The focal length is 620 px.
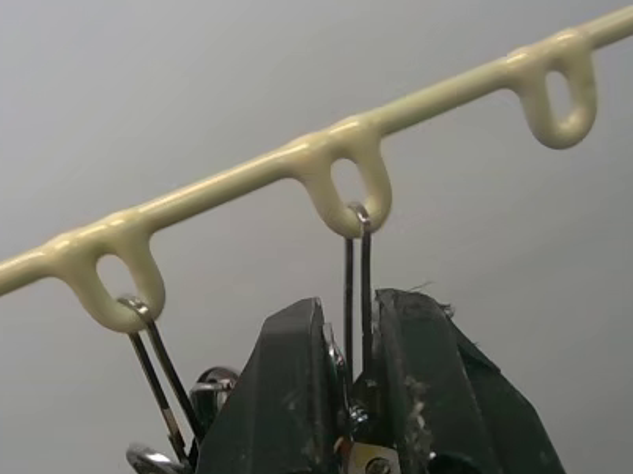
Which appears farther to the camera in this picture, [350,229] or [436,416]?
[350,229]

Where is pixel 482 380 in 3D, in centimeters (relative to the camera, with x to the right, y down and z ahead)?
(2.1, 1.8, 7.7)

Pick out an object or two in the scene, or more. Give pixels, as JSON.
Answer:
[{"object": "grey metal clip", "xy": [356, 318]}]

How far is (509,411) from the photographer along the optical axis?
7.2 cm

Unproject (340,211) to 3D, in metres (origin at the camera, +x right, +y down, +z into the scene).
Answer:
(0.005, -0.005, 0.120)

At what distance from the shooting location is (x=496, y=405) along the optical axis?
0.239 feet

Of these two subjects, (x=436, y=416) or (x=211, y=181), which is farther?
(x=211, y=181)

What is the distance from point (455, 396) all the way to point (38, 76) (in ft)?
2.548

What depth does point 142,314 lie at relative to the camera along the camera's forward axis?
0.376ft

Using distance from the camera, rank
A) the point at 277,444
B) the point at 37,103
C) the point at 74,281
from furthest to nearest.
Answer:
the point at 37,103
the point at 74,281
the point at 277,444

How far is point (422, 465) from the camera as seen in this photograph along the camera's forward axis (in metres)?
0.064

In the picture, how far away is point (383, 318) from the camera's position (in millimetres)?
91

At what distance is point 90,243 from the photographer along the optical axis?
0.370 ft

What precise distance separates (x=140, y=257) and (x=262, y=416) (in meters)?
0.051

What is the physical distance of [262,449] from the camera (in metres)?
0.067

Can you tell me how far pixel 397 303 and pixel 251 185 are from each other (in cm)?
3.8

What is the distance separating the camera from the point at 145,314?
114 millimetres
